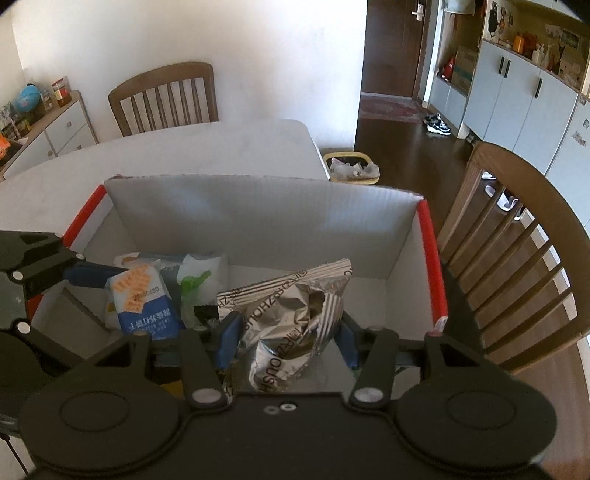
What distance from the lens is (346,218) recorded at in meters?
0.202

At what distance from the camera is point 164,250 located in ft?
0.871

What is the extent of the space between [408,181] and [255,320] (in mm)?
1711

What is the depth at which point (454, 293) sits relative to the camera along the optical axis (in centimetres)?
57.7

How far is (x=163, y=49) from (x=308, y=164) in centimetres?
96.2

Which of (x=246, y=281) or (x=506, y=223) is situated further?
(x=506, y=223)

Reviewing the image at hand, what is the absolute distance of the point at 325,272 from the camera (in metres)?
0.151

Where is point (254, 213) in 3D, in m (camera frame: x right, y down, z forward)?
(-0.028, -0.030, 0.214)

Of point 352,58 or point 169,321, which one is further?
point 352,58

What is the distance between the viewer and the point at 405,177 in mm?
1598

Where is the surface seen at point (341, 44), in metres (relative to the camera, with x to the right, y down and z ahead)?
(0.205, -0.818, 0.842)

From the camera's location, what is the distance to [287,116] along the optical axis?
3.634ft

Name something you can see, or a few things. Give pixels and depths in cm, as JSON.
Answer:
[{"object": "wooden chair", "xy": [523, 236], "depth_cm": 40.6}, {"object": "basket", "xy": [350, 166], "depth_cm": 117.9}, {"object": "crumpled silver snack wrapper", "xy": [295, 325], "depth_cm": 12.1}]

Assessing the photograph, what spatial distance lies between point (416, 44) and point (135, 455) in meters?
3.142

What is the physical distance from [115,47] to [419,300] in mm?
1326

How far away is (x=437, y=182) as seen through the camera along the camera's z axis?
5.179ft

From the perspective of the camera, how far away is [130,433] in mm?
38

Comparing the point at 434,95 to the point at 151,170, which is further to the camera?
the point at 434,95
